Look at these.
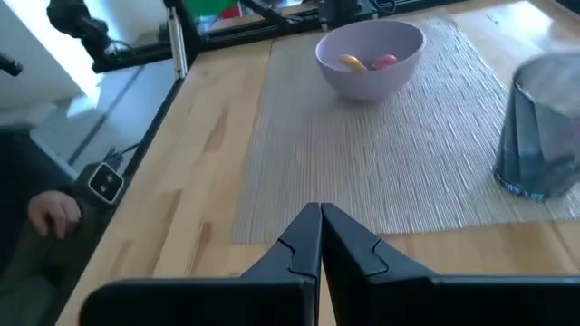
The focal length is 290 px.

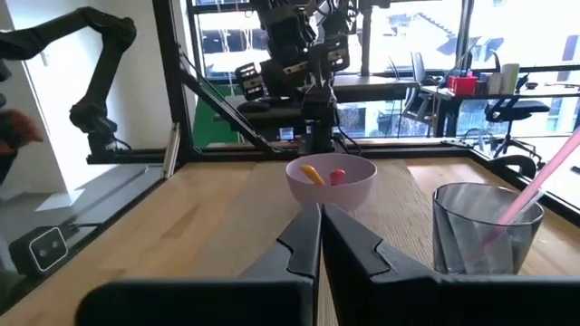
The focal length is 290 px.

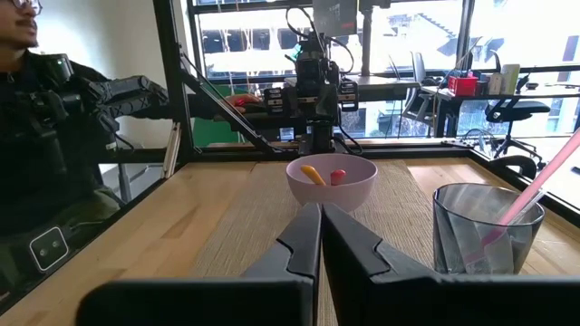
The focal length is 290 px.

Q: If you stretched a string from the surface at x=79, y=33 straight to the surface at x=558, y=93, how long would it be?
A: ~402 centimeters
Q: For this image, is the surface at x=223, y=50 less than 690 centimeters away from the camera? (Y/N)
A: Y
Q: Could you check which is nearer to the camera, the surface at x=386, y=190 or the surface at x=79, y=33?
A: the surface at x=386, y=190
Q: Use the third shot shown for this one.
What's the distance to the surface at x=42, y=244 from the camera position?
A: ~37 centimeters
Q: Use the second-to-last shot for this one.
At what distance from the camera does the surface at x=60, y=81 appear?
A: ~254 centimeters
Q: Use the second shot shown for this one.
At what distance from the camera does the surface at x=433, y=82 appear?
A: ~279 centimeters
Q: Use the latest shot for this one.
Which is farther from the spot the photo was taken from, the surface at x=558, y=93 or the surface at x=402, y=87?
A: the surface at x=558, y=93
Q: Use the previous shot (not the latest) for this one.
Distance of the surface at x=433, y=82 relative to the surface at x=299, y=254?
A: ~313 centimeters
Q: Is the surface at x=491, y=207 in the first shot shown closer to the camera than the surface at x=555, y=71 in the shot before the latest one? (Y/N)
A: Y
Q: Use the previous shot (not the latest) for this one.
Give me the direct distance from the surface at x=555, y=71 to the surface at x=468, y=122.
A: ~98 centimeters
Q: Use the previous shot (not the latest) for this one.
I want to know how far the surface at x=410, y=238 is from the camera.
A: ~41 centimeters
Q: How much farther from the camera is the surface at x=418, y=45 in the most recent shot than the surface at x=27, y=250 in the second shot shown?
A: 268 centimeters
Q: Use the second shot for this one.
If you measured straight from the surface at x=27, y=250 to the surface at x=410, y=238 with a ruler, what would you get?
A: ~49 centimeters
